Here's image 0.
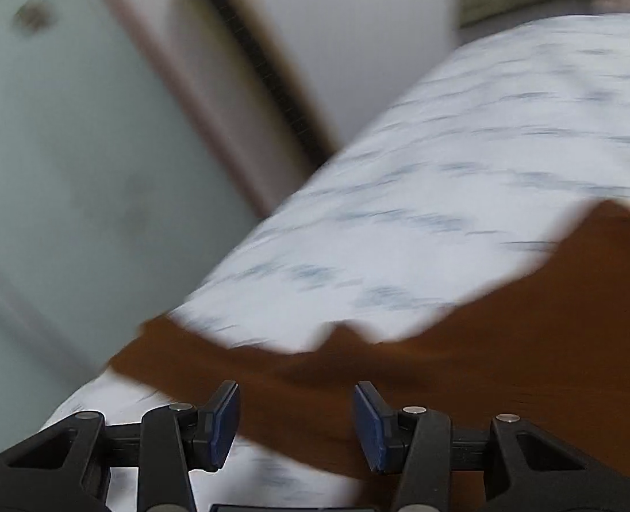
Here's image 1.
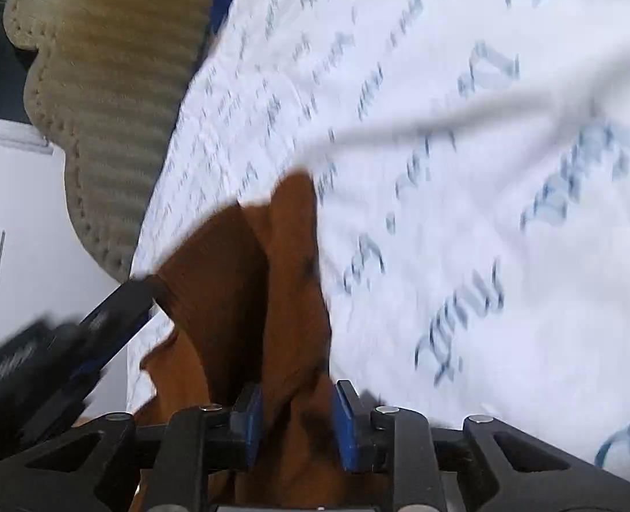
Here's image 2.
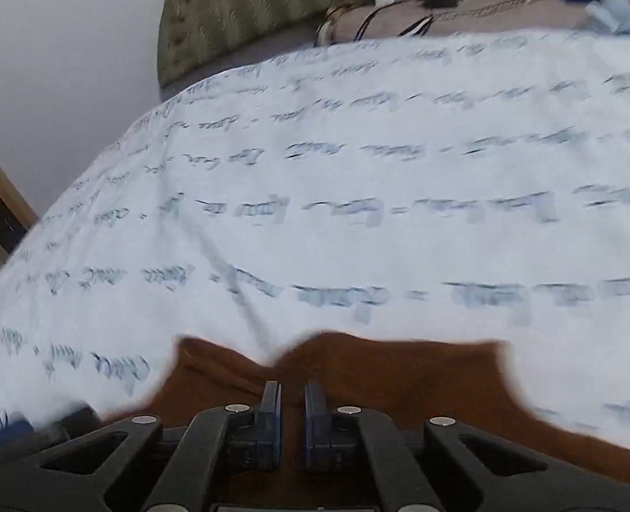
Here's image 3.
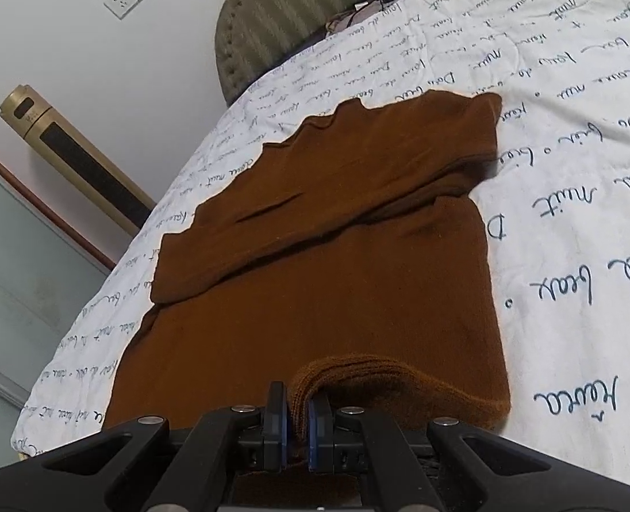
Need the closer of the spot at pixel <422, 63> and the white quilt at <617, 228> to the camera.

The white quilt at <617, 228>

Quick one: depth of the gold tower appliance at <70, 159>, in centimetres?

About 112.4cm

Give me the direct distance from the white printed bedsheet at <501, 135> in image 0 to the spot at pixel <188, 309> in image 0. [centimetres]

About 31.2cm

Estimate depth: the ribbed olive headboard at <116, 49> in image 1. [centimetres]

About 120.0cm

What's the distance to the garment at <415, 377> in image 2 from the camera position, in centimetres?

About 17.2cm

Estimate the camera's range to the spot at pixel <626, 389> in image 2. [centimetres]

About 14.4cm

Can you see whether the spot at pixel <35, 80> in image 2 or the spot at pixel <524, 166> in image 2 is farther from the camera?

The spot at pixel <35, 80> in image 2

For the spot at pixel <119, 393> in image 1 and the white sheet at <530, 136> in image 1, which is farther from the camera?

The spot at pixel <119, 393> in image 1

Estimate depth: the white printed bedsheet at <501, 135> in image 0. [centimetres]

About 33.7cm

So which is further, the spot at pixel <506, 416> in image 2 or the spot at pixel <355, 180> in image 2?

The spot at pixel <355, 180> in image 2

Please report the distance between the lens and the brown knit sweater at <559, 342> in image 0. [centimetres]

About 18.7cm

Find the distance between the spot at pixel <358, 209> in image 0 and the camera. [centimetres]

About 34.9cm

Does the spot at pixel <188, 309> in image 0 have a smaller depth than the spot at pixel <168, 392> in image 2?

No

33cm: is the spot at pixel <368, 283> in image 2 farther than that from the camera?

No

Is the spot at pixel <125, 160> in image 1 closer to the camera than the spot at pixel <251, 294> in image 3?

No

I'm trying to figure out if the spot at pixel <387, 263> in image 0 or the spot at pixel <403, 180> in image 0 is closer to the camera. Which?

The spot at pixel <387, 263> in image 0

